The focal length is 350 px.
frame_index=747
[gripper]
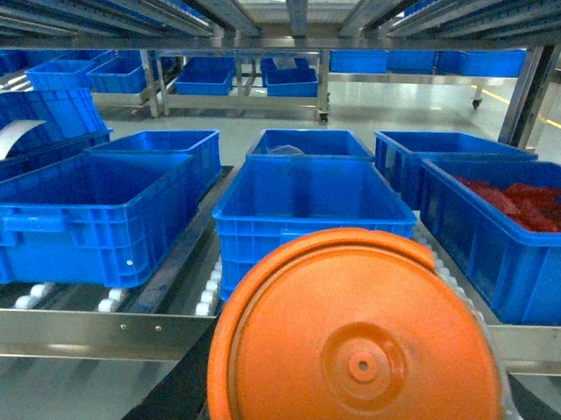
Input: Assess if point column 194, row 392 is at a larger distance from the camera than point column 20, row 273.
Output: no
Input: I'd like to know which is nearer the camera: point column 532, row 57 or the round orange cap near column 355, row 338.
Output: the round orange cap near column 355, row 338
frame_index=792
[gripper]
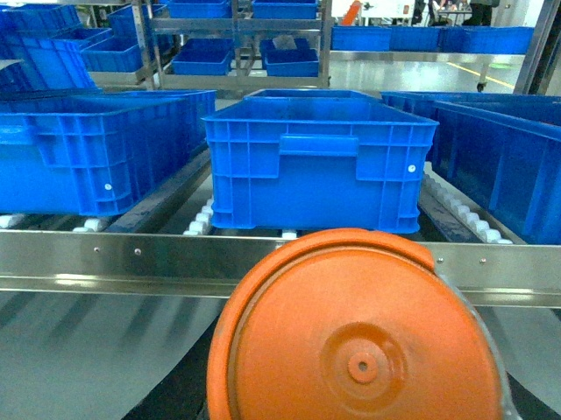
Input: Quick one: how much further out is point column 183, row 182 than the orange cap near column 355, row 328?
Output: 615mm
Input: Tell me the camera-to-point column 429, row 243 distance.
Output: 456mm
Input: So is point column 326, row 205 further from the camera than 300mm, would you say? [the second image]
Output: yes
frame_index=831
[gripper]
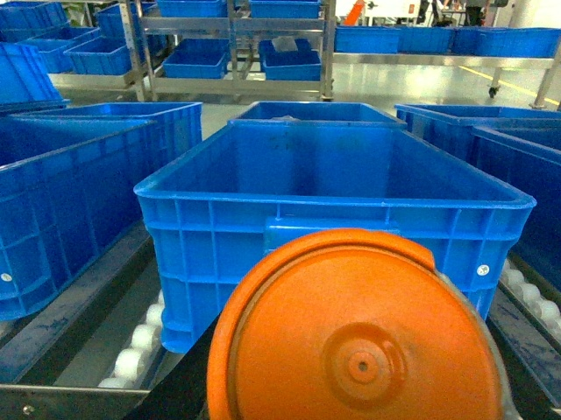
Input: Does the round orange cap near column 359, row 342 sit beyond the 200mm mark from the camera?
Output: no
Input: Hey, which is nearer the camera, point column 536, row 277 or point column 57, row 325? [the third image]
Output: point column 57, row 325
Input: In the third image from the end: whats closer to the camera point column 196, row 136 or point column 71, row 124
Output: point column 71, row 124
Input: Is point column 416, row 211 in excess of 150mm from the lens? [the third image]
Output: yes
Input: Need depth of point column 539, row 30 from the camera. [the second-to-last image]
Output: 1141mm
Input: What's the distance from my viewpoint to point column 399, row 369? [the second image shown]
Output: 70mm
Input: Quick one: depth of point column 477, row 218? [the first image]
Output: 648mm
